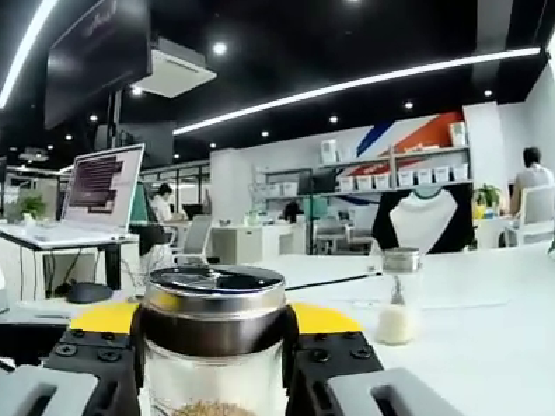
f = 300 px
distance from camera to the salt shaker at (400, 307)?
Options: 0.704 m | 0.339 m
0.339 m

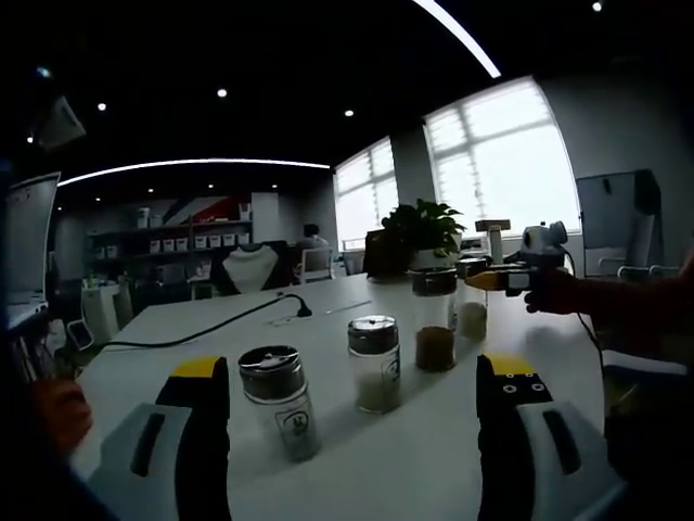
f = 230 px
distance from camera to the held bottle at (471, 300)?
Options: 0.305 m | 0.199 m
0.305 m

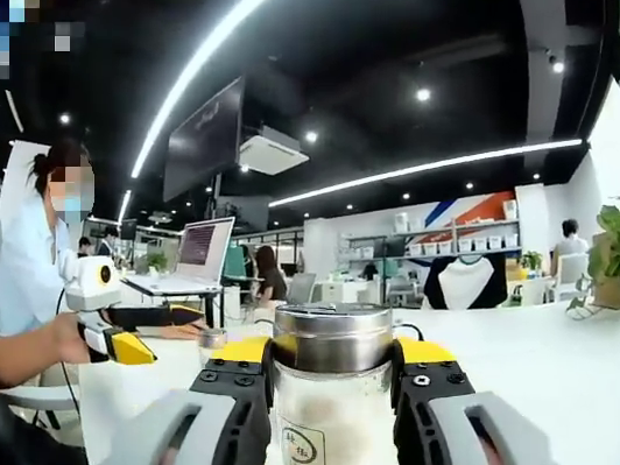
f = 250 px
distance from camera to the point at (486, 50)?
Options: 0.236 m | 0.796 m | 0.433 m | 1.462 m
1.462 m

